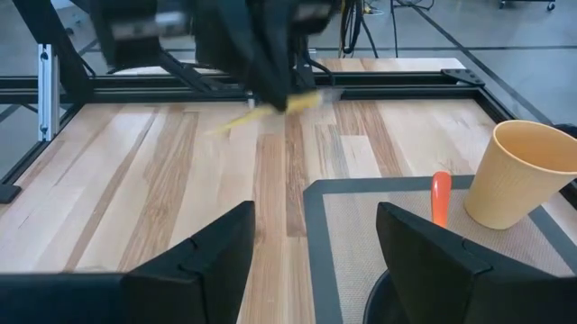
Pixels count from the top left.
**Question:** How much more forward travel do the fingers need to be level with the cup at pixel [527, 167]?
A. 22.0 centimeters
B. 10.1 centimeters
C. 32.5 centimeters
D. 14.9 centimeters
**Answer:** D. 14.9 centimeters

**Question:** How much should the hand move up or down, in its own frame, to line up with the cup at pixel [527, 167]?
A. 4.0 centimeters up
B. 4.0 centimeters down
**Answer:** B. 4.0 centimeters down

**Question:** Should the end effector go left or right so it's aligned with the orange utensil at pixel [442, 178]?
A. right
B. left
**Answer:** A. right

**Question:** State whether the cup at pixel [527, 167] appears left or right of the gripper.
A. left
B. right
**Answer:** B. right

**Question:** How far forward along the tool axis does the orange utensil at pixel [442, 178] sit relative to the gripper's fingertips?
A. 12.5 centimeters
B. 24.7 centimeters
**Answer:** A. 12.5 centimeters

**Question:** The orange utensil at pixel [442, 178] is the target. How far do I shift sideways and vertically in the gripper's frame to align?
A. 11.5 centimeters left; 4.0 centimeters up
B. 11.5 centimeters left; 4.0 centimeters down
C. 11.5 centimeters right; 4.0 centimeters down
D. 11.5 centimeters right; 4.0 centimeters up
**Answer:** C. 11.5 centimeters right; 4.0 centimeters down

